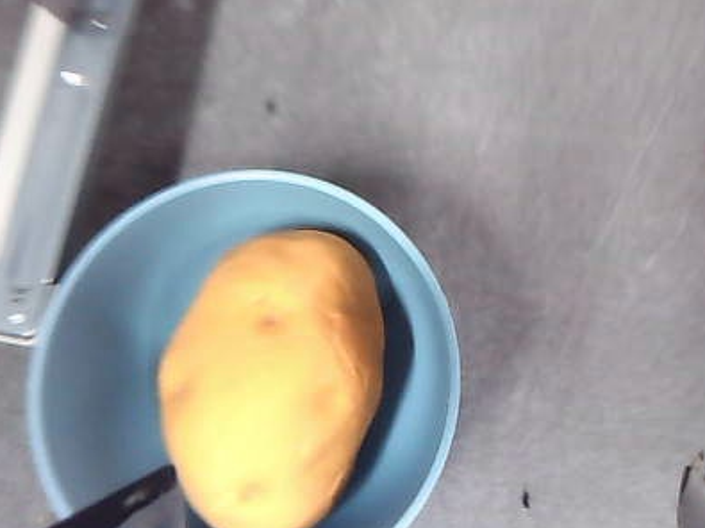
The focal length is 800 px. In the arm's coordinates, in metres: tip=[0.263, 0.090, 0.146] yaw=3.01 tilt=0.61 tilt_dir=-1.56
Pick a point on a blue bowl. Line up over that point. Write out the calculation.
Blue bowl: pixel (118, 307)
Going straight down, the gripper lands at: (467, 503)
Gap right in the picture ≈ -0.108 m
Gap up in the picture ≈ 0.058 m
Picture right, in the arm's axes = (cos(yaw), sin(yaw)) = (cos(3.01), sin(3.01)) = (-0.991, 0.131)
Picture up, in the arm's axes = (-sin(yaw), cos(yaw)) = (-0.131, -0.991)
Move = gap right × picture right + gap up × picture up = -0.108 × (-0.991, 0.131) + 0.058 × (-0.131, -0.991) = (0.099, -0.072) m
Target = tip + move = (0.263, 0.090) + (0.099, -0.072) = (0.362, 0.018) m
Distance to move = √(0.099² + (-0.072)²) = 0.122 m
Lined up before the move (within 0.02 m)? 0.122 ≥ 0.02, so no
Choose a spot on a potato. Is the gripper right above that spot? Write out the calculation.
Potato: pixel (268, 380)
Going straight down, the gripper lands at: (467, 503)
Gap right in the picture ≈ -0.051 m
Gap up in the picture ≈ 0.031 m
Picture right, in the arm's axes = (cos(yaw), sin(yaw)) = (cos(3.01), sin(3.01)) = (-0.991, 0.131)
Picture up, in the arm's axes = (-sin(yaw), cos(yaw)) = (-0.131, -0.991)
Move = gap right × picture right + gap up × picture up = -0.051 × (-0.991, 0.131) + 0.031 × (-0.131, -0.991) = (0.046, -0.037) m
Target = tip + move = (0.263, 0.090) + (0.046, -0.037) = (0.309, 0.053) m
Distance to move = √(0.046² + (-0.037)²) = 0.059 m
Lined up (within 0.02 m)? 0.059 ≥ 0.02, so no
